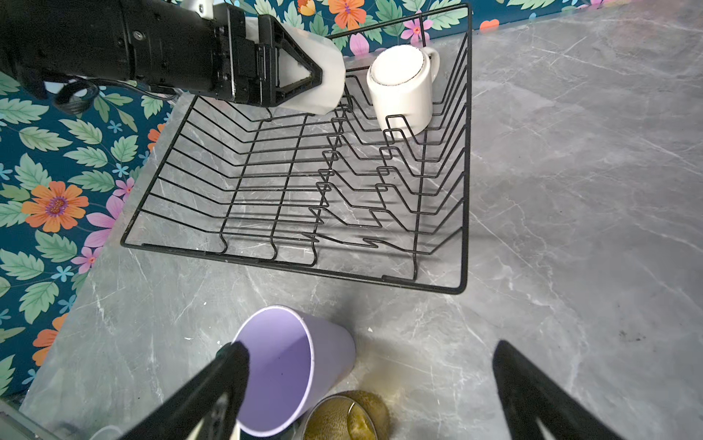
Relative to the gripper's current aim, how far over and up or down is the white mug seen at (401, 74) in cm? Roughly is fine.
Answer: 4 cm right and 10 cm up.
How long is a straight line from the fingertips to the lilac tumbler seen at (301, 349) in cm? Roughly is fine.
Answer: 24 cm.
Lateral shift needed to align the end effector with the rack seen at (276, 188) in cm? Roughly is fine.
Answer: 16 cm left.
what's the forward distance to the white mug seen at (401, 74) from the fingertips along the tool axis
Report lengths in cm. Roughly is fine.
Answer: 28 cm.
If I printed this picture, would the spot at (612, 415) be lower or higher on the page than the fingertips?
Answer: Lower.
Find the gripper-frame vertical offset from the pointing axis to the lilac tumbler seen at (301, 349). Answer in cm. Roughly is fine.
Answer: 18 cm down.
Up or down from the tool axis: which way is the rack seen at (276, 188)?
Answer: Down.
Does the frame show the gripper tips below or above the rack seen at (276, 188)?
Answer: Below.
